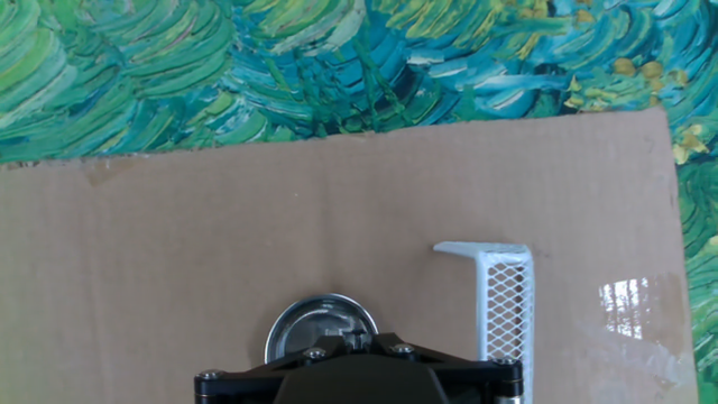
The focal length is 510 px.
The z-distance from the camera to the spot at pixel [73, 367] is 0.256 m.
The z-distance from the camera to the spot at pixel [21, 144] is 0.256 m.
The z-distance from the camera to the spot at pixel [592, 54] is 0.325 m.
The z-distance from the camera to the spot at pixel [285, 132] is 0.285 m.
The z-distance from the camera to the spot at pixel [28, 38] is 0.257 m.
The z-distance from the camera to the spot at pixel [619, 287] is 0.321 m.
